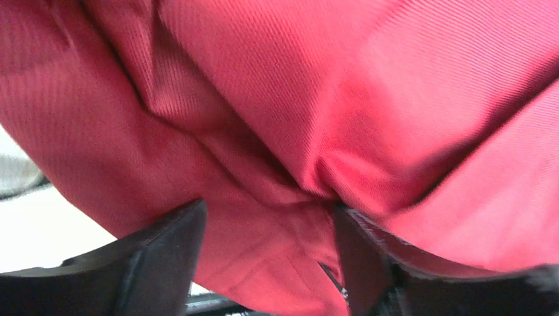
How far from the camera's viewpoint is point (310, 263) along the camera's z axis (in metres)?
0.173

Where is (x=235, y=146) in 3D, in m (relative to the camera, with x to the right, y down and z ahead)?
(-0.021, -0.006, 0.126)

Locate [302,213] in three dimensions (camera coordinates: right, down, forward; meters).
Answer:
(0.010, 0.028, 0.148)

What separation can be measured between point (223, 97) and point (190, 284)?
7.9cm

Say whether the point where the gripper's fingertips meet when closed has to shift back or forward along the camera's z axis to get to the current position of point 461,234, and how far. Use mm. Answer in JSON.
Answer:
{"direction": "forward", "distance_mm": 27}

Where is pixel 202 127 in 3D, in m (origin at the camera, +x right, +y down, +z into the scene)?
(-0.033, -0.013, 0.118)

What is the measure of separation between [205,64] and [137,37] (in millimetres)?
24

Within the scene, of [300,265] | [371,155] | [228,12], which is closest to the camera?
[228,12]

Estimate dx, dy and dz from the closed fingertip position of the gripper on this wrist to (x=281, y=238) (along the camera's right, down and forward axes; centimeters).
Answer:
(0.7, 2.0, 1.1)

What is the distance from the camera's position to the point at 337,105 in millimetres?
114

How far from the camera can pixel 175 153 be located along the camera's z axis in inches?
4.86

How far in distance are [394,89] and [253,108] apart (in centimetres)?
5.8

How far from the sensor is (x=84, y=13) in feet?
0.293

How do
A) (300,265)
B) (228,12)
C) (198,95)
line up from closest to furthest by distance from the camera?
(228,12), (198,95), (300,265)

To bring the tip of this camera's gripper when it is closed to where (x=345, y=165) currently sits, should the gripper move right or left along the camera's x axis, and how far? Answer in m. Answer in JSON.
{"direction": "right", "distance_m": 0.036}

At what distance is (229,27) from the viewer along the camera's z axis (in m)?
0.087

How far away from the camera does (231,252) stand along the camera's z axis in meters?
0.160

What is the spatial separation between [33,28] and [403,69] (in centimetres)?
12.7

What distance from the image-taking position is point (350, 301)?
0.108 m

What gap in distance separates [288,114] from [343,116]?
0.085 ft

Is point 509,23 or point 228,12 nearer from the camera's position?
point 228,12

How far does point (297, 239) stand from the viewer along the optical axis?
0.160 m

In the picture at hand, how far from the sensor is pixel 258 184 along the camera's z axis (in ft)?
0.441

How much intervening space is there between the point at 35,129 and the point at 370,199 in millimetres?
138

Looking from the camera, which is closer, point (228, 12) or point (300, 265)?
point (228, 12)

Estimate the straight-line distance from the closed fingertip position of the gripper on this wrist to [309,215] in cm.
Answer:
2.2

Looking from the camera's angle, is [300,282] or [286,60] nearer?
[286,60]
